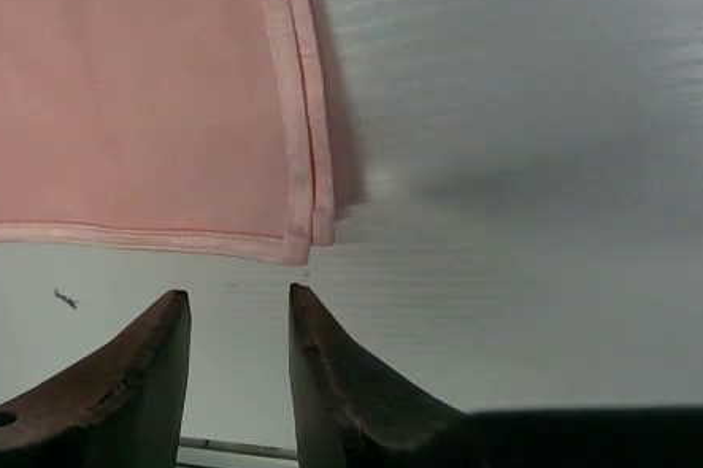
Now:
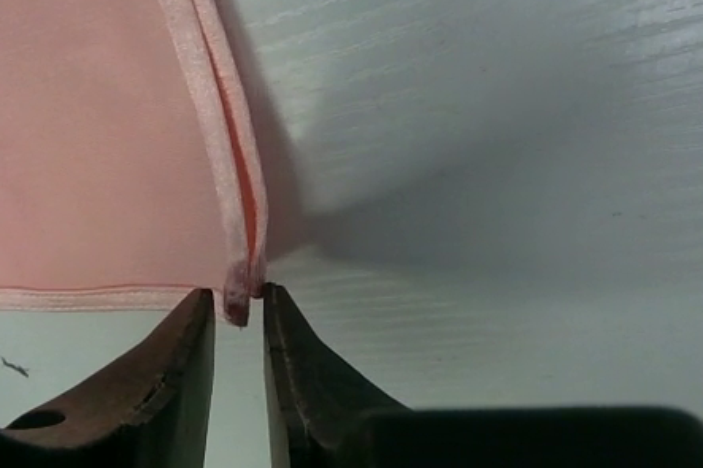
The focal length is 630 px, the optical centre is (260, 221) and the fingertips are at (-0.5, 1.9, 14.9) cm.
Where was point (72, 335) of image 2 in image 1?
[125, 272]
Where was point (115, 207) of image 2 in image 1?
[191, 159]
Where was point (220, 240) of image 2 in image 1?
[285, 196]
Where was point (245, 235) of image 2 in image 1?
[309, 194]
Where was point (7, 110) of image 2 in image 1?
[109, 65]
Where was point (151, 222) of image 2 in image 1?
[222, 176]
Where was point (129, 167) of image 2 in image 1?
[209, 125]
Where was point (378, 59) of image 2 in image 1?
[435, 47]
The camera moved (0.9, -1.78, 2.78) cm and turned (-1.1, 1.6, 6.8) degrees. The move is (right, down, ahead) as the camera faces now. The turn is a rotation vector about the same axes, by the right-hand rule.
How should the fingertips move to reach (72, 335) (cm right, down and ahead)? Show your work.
In image 1: (125, 272)
Lens distortion: small
Corrected for the turn = (125, 272) rotated by (1.1, -1.6, -6.8) degrees = (113, 277)
Shift in y = 277 − 335 = -58 px
Pixels from centre = 277 − 221 = 56 px
Depth = (focal length × move down − pixels from centre × move ahead) / shift = (630 × (-1.78) − 56 × 2.78) / (-58) = (-1121.4 − 155.68) / (-58) = -1277.08 / (-58) = 22.0 cm
Right of the camera = (x − centre x) × depth / focal length = (72 − 260) × 22.0 / 630 = -6.6 cm
Down from the camera = (y − centre y) × depth / focal length = (335 − 221) × 22.0 / 630 = 4.0 cm
From the fingertips = (right, down, depth) − fingertips = (-6.6, 4.0, 22.0) − (-0.5, 1.9, 14.9) = (-6.1, 2.1, 7.1) cm
If I closed now, would that point be between the fingertips? no
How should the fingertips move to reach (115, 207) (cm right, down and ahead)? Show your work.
In image 1: (191, 159)
Lens distortion: small
Corrected for the turn = (191, 159) rotated by (1.1, -1.6, -6.8) degrees = (165, 156)
Shift in y = 156 − 207 = -51 px
Pixels from centre = 156 − 221 = -65 px
Depth = (focal length × move down − pixels from centre × move ahead) / shift = (630 × (-1.78) − (-65) × 2.78) / (-51) = (-1121.4 − (-180.7)) / (-51) = -940.7 / (-51) = 18.4 cm
Right of the camera = (x − centre x) × depth / focal length = (115 − 260) × 18.4 / 630 = -4.2 cm
Down from the camera = (y − centre y) × depth / focal length = (207 − 221) × 18.4 / 630 = -0.4 cm
From the fingertips = (right, down, depth) − fingertips = (-4.2, -0.4, 18.4) − (-0.5, 1.9, 14.9) = (-3.7, -2.3, 3.5) cm
If I closed now, would that point be between the fingertips? no
